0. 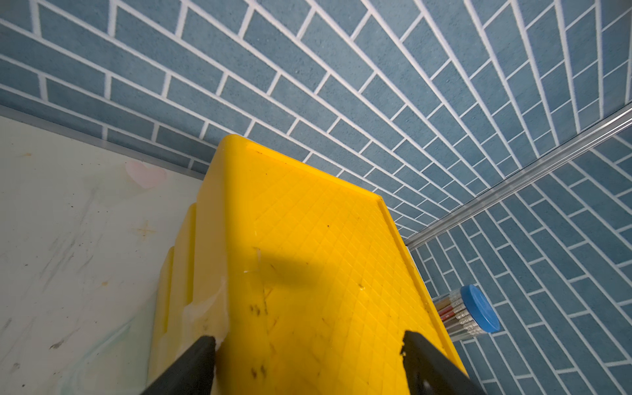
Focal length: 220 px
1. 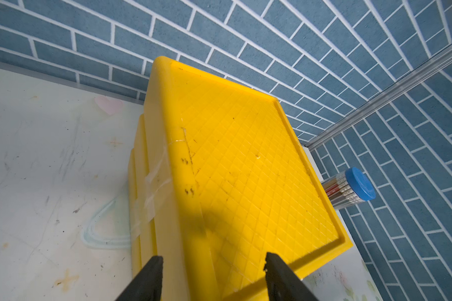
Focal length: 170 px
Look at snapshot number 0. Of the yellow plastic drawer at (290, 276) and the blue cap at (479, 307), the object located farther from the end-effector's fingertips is the blue cap.
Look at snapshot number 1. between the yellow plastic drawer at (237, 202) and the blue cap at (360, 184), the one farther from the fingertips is the blue cap.
